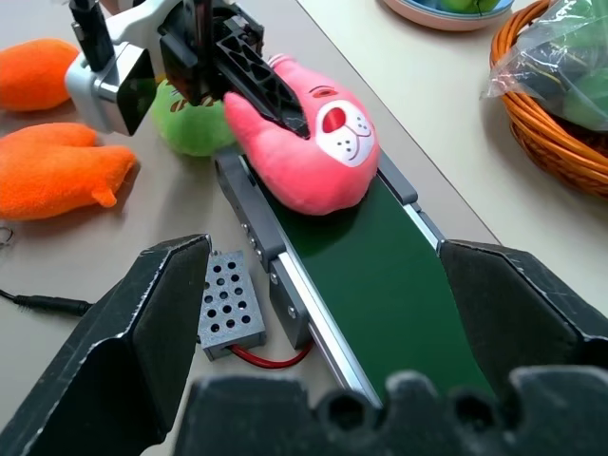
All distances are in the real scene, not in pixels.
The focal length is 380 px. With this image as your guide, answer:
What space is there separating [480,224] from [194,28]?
254mm

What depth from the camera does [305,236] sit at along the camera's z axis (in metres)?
0.22

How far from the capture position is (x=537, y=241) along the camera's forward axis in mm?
304

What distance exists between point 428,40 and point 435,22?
20 mm

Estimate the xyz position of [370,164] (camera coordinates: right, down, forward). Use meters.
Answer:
(0.040, -0.034, 0.208)

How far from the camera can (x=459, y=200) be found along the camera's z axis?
31.9 centimetres

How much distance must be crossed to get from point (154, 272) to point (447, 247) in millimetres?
73

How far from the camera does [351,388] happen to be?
0.570 feet

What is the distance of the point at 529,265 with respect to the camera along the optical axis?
7.2 centimetres

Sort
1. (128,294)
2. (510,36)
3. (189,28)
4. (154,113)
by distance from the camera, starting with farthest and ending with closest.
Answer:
(510,36) > (154,113) > (189,28) > (128,294)

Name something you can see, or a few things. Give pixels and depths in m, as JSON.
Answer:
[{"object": "dark green conveyor belt", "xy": [389, 285], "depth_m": 0.206}]

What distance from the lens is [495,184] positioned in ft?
1.09

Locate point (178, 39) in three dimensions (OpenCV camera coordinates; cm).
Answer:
(-6.5, -10.1, 20.2)

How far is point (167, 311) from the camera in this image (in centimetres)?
7.1

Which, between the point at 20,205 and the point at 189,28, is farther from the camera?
the point at 20,205

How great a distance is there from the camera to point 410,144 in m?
0.35

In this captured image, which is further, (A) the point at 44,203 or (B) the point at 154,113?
(B) the point at 154,113

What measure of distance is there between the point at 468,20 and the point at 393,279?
15.01 inches
